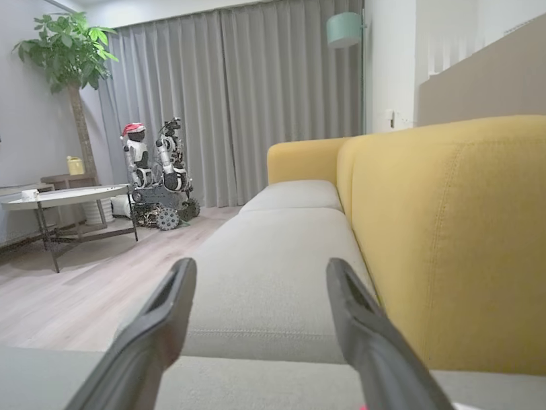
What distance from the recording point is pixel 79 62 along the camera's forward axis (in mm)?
3037

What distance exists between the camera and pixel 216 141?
3.760 meters

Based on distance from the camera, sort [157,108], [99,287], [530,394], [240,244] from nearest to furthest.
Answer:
[530,394] < [240,244] < [99,287] < [157,108]

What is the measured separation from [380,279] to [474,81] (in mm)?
726

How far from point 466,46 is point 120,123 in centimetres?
347.3

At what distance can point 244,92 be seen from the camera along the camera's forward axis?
3639 millimetres

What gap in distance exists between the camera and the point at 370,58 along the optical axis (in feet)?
10.017

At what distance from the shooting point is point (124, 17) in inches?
141.60

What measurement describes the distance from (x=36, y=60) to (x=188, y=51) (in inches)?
56.20

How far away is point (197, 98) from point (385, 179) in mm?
3312

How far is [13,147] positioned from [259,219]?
2.524 metres

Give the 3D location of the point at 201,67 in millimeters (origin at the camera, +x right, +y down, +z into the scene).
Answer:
(-762, -1445, 3651)

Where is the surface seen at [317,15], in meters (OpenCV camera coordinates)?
(0.423, -1.837, 3.445)

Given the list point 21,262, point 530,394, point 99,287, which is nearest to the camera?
point 530,394

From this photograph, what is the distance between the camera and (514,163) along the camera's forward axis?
1.472 ft

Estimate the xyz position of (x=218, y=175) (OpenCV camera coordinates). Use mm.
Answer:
(-618, -332, 3818)

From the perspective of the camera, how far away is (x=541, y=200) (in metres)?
0.439

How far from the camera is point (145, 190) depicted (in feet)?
10.213

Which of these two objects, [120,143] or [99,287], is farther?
[120,143]

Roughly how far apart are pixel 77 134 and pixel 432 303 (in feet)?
12.435

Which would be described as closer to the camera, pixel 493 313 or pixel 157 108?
pixel 493 313

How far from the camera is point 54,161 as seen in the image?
3085mm

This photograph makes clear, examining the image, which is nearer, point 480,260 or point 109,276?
point 480,260
